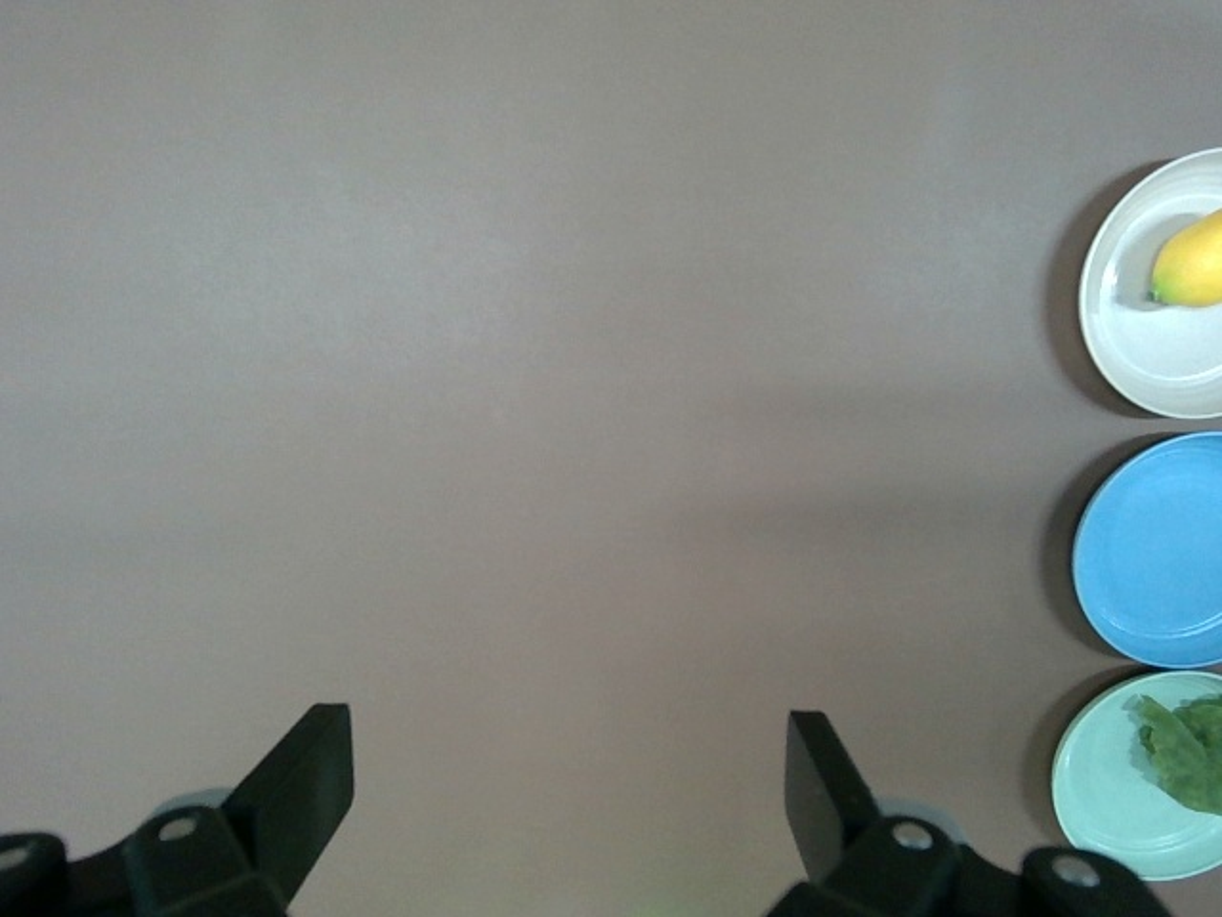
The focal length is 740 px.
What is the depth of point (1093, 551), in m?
0.60
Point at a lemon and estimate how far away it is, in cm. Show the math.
Position in the image: (1192, 262)
Edge pixels: (1186, 228), (1186, 306)
Size in the image = 306 - 228 = 78 px
True size: about 5.5 cm
Distance = focal length * true size / size in the image = 740 * 5.5 / 78 = 52.2 cm
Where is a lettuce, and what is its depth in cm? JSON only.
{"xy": [1188, 747], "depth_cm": 62.3}
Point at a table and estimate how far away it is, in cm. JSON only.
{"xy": [568, 736], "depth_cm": 64.1}
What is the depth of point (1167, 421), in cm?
59.2
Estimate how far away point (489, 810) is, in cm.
65.5
